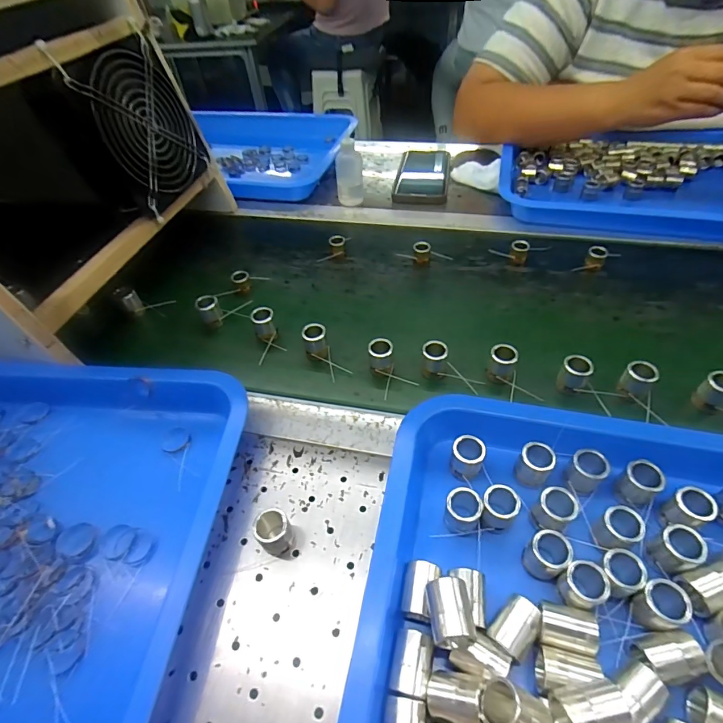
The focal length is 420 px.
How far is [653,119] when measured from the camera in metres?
0.517

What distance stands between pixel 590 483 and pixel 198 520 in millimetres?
268

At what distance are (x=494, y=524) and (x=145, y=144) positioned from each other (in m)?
0.501

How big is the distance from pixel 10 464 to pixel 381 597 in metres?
0.314

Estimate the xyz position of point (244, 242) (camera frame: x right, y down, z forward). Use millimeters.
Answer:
(-157, -158, 566)

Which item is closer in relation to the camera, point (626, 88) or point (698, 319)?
point (698, 319)

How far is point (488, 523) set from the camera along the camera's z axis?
0.290 metres

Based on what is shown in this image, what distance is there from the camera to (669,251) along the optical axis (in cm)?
50.4

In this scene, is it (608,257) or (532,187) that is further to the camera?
(532,187)

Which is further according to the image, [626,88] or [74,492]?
[626,88]

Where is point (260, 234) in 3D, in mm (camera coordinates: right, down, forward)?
(-139, -174, 579)

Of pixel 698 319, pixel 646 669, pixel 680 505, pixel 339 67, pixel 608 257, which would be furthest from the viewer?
pixel 339 67

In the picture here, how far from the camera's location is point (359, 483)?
324 mm

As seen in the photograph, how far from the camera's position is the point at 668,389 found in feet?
1.211

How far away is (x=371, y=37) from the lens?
1.740 meters

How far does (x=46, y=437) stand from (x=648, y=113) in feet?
2.404

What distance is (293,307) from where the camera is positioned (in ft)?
1.538

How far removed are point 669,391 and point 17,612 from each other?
0.514 metres

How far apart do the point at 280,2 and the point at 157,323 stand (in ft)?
7.191

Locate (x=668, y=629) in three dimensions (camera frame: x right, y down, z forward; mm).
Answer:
(173, 151, 239)

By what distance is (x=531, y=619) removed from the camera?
244 mm

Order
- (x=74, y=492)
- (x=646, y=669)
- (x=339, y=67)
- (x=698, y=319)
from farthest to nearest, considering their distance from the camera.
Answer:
1. (x=339, y=67)
2. (x=698, y=319)
3. (x=74, y=492)
4. (x=646, y=669)

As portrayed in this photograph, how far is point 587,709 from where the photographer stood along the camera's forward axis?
0.649 ft
